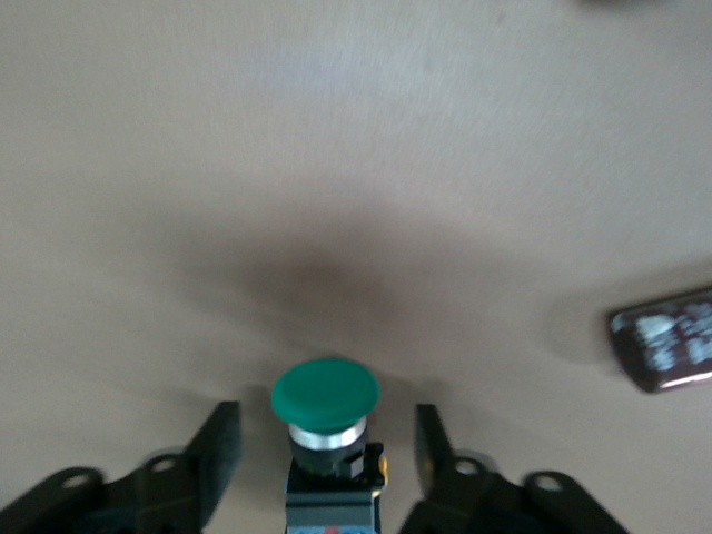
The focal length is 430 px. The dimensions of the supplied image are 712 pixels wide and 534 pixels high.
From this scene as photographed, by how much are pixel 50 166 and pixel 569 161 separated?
186mm

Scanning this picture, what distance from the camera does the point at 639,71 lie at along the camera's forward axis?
0.144 meters

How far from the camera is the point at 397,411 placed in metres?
0.175

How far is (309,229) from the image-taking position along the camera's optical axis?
6.23 inches

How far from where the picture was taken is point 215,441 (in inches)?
5.22

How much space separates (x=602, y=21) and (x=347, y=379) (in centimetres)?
14.9

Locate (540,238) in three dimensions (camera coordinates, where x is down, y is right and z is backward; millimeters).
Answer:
(-11, 67, -157)

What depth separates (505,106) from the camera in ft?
0.482

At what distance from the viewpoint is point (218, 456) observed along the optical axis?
135mm

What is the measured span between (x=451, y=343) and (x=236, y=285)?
0.281 ft

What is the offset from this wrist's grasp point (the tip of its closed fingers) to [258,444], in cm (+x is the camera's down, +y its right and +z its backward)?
(1.4, -3.1, -1.6)

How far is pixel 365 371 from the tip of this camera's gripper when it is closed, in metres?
0.025

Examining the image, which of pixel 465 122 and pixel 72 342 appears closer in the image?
pixel 465 122

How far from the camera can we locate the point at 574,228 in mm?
156

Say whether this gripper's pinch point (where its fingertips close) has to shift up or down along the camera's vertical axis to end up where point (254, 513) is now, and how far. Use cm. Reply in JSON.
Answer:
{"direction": "down", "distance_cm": 4.8}

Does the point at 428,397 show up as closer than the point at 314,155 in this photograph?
No

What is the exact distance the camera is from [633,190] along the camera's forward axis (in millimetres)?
153

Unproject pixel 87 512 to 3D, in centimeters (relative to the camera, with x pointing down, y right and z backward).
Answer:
(5.7, -6.4, -10.0)

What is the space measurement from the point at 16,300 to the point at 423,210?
161 millimetres

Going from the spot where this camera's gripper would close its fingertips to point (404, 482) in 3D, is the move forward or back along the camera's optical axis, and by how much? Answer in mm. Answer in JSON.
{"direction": "forward", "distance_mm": 20}

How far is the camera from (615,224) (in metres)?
0.156

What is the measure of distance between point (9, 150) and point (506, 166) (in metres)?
0.178

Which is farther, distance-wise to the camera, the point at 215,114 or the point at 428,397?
the point at 428,397

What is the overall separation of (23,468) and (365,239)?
0.585 feet

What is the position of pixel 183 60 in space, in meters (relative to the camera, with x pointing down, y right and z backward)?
(-0.071, -0.060, -0.145)
